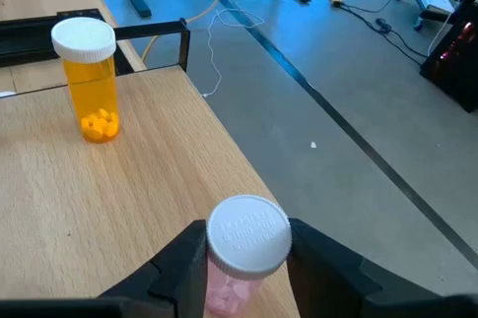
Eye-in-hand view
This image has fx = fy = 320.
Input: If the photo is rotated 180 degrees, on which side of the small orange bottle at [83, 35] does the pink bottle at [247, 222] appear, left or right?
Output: left
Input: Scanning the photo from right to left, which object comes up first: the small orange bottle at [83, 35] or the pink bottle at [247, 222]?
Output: the pink bottle
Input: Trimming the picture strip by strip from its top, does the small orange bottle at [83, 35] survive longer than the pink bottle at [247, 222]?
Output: no
